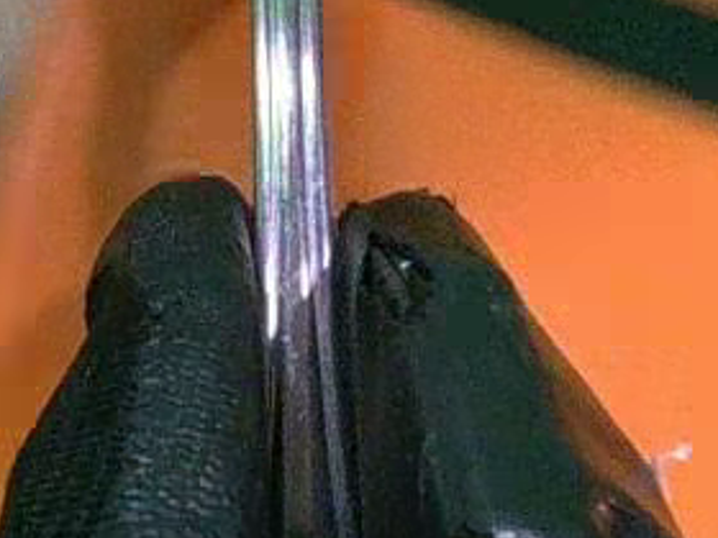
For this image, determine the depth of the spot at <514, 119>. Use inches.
roughly 5.2 inches
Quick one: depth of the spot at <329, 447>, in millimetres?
roughly 82 millimetres
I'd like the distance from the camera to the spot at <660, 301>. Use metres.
roughly 0.127 metres
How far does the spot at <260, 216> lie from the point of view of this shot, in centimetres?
roughly 9.6 centimetres
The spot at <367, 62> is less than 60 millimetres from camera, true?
no
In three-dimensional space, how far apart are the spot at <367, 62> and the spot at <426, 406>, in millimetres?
roughly 73 millimetres
